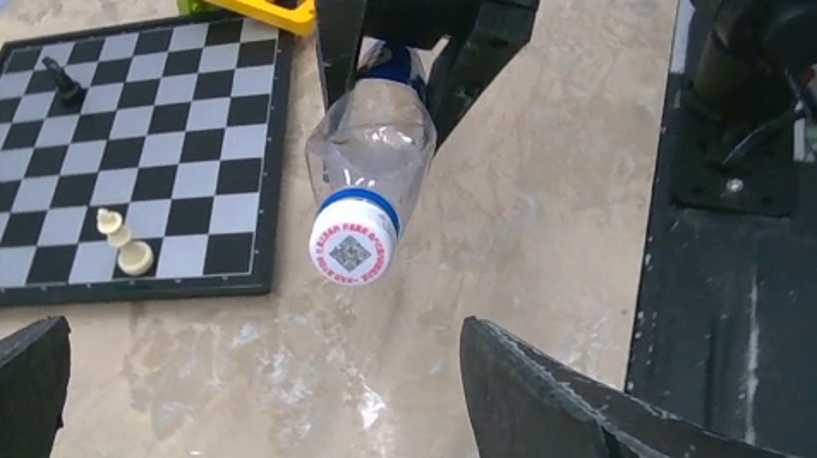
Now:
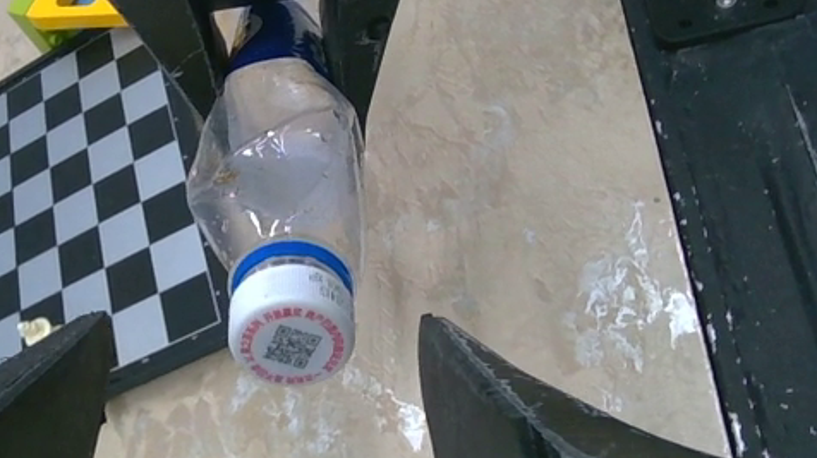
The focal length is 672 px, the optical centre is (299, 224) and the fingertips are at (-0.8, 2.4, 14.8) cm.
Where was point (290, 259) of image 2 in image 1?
[367, 201]
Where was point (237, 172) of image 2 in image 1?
[346, 141]
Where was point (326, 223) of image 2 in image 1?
[395, 194]
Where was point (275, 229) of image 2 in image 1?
[360, 182]
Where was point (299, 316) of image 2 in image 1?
[364, 234]
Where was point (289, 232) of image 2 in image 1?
[369, 186]
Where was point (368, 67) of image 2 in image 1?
[455, 113]
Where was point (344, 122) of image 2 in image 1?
[426, 141]
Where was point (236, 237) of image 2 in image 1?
[333, 178]
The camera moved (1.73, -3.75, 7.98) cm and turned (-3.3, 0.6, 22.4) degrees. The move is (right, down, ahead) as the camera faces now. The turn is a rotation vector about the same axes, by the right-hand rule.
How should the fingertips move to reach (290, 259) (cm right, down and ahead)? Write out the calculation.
In image 1: (367, 201)
Lens distortion: small
With the camera's turn undone = (367, 201) rotated by (3.3, -0.6, -22.4) degrees = (339, 140)
Parallax in y = 140 - 259 = -119 px
Pixels from centre = 140 - 224 = -84 px
Depth = (focal length · move down - pixels from centre · move ahead) / parallax = (672 · (-3.75) - (-84) · 7.98) / (-119) = (-2520 - (-670.32)) / (-119) = -1849.68 / (-119) = 15.5 cm
Right of the camera = (x - centre x) · depth / focal length = (290 - 299) · 15.5 / 672 = -0.2 cm
Down from the camera = (y - centre y) · depth / focal length = (259 - 224) · 15.5 / 672 = 0.8 cm
Offset = (right, down, depth) - fingertips = (-0.2, 0.8, 15.5) - (-0.8, 2.4, 14.8) = (0.6, -1.6, 0.7) cm
Between the fingers? no
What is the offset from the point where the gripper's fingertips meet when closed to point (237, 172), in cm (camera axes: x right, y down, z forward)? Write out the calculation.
In image 1: (346, 141)
Lens distortion: small
With the camera's turn undone = (346, 141) rotated by (3.3, -0.6, -22.4) degrees = (297, 92)
Parallax in y = 92 - 172 = -80 px
Pixels from centre = 92 - 224 = -132 px
Depth = (focal length · move down - pixels from centre · move ahead) / parallax = (672 · (-3.75) - (-132) · 7.98) / (-80) = (-2520 - (-1053.36)) / (-80) = -1466.64 / (-80) = 18.3 cm
Right of the camera = (x - centre x) · depth / focal length = (237 - 299) · 18.3 / 672 = -1.7 cm
Down from the camera = (y - centre y) · depth / focal length = (172 - 224) · 18.3 / 672 = -1.4 cm
Offset = (right, down, depth) - fingertips = (-1.7, -1.4, 18.3) - (-0.8, 2.4, 14.8) = (-0.9, -3.8, 3.5) cm
Between the fingers? no
